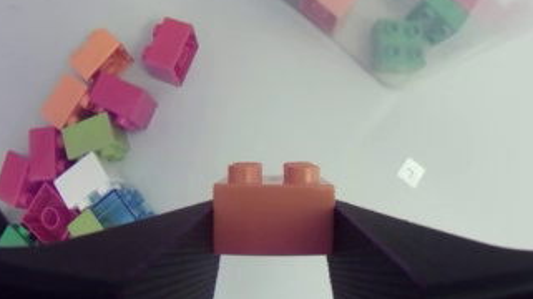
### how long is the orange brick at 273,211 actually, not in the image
Roughly 3.0 cm.

